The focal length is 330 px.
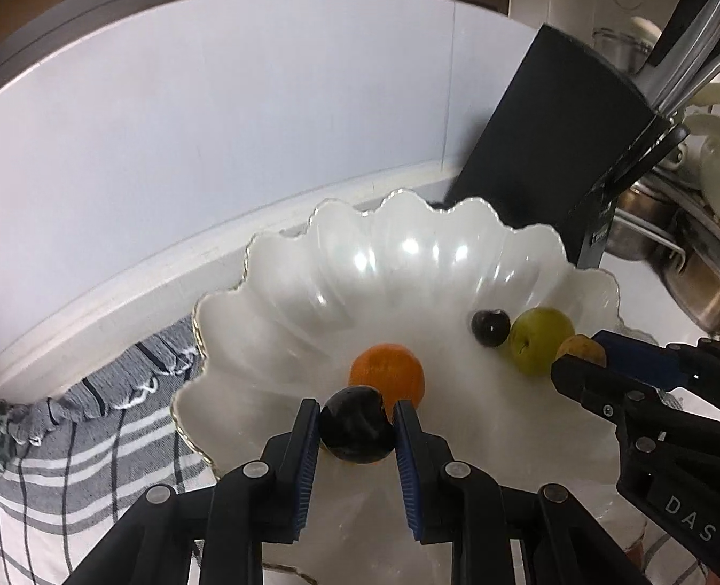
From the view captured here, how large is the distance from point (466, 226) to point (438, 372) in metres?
0.120

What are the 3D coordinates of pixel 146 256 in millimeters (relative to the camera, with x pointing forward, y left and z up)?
(224, 171, 33)

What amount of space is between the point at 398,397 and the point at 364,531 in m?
0.075

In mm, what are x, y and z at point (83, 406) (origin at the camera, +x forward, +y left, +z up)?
(184, 225, -85)

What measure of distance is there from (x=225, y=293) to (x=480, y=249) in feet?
0.633

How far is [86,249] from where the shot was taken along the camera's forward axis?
185 millimetres

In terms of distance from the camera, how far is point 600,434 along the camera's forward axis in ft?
0.493

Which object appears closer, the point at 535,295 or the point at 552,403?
the point at 552,403

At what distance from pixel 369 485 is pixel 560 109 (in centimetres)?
28.3

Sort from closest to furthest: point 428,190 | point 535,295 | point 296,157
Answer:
point 535,295 < point 296,157 < point 428,190

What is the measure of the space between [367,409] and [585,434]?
0.519ft

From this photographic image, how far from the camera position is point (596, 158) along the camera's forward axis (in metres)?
0.175

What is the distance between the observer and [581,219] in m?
0.211

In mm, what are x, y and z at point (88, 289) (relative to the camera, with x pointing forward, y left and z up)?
(202, 222, 9)

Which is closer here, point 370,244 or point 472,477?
point 472,477

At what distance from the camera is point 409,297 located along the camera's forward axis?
0.840ft

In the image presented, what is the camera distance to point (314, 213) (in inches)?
9.36

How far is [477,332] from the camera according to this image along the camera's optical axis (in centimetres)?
21.9

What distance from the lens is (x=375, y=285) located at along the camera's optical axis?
255 millimetres

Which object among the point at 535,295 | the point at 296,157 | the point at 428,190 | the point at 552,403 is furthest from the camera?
the point at 428,190

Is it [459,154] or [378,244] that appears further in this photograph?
[459,154]

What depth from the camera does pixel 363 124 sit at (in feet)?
0.874

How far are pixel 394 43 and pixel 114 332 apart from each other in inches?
13.39
